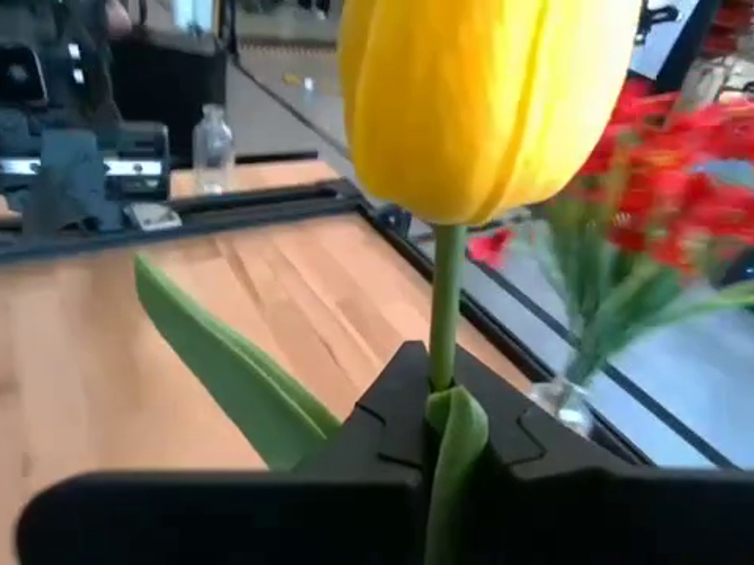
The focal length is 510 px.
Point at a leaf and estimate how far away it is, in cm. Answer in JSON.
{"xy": [217, 360], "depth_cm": 12.4}
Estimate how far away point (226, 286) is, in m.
0.630
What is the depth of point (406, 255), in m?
0.750
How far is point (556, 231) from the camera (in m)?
0.371
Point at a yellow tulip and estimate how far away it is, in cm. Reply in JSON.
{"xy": [483, 79], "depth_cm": 7.1}
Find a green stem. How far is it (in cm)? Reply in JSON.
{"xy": [451, 234], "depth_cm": 8.6}
